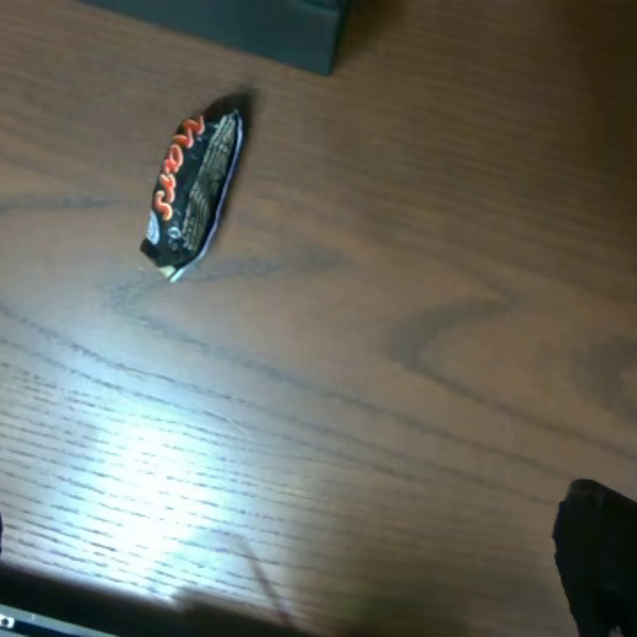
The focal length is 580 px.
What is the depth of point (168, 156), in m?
0.251
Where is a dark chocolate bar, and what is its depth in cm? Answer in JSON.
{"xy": [199, 165], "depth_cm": 24.8}
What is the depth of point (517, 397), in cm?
28.0
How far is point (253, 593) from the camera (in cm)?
29.8
